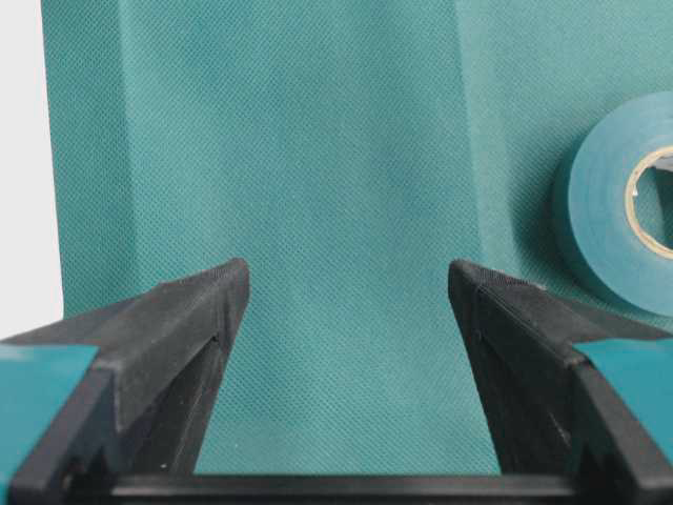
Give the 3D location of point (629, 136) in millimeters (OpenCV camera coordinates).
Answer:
(96, -35, 211)

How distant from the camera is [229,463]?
0.219 metres

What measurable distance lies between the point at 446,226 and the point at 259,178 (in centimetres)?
6.6

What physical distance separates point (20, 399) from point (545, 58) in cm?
20.6

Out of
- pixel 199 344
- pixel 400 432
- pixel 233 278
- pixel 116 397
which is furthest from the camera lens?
pixel 400 432

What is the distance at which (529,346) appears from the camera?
0.113 metres

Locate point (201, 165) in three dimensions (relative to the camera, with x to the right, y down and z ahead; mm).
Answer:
(-42, -28, 230)

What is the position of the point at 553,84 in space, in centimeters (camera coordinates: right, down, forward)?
(8.0, -5.7, 23.3)

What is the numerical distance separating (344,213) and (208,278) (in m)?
0.093

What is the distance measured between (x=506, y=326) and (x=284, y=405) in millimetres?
115

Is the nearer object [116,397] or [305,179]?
[116,397]

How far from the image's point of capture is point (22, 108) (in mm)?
230

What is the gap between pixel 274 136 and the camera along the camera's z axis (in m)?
0.231

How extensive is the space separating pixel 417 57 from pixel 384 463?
13.9cm

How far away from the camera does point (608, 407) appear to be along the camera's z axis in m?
0.088

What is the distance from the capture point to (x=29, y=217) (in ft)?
0.740

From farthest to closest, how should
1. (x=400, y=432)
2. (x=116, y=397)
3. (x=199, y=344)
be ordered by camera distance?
(x=400, y=432) > (x=199, y=344) > (x=116, y=397)

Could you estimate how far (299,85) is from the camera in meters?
0.233

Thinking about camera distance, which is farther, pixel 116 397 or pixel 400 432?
pixel 400 432

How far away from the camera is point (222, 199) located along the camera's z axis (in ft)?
0.750

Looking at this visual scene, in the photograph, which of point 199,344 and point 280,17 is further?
point 280,17

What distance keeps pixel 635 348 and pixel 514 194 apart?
136mm

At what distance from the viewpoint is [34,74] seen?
232mm
